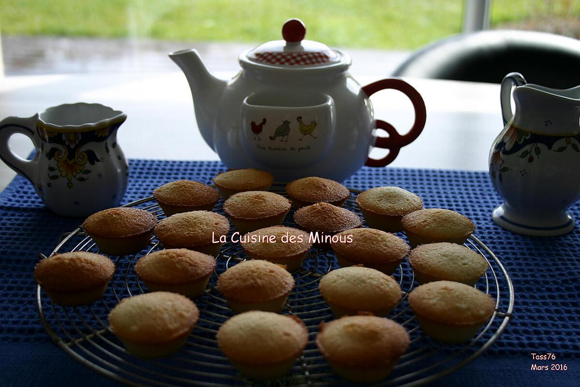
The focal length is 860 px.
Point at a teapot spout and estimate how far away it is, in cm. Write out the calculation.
Location: (200, 89)
Edges: (189, 49), (214, 150)
Size in pixels = √((214 − 189)² + (150 − 49)²) = 104 px
Actual size ≈ 10.0 cm
Depth = focal length × actual size / size in pixels = 860 × 10.0 / 104 = 82.7 cm
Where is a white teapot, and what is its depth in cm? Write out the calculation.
Location: (295, 110)
Edges: (192, 92), (420, 132)
Size in pixels = √((420 − 192)² + (132 − 92)²) = 231 px
Actual size ≈ 21.4 cm
Depth = focal length × actual size / size in pixels = 860 × 21.4 / 231 = 79.7 cm
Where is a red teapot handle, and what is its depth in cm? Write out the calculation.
Location: (388, 127)
Edges: (390, 162), (402, 80)
Size in pixels = √((402 − 390)² + (162 − 80)²) = 83 px
Actual size ≈ 7.9 cm
Depth = focal length × actual size / size in pixels = 860 × 7.9 / 83 = 81.9 cm
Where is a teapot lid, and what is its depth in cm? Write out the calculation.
Location: (293, 50)
Edges: (249, 51), (340, 53)
Size in pixels = √((340 − 249)² + (53 − 51)²) = 91 px
Actual size ≈ 8.4 cm
Depth = focal length × actual size / size in pixels = 860 × 8.4 / 91 = 79.4 cm
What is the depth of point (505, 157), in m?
0.766
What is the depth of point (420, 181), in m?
0.872
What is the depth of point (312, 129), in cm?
76.8
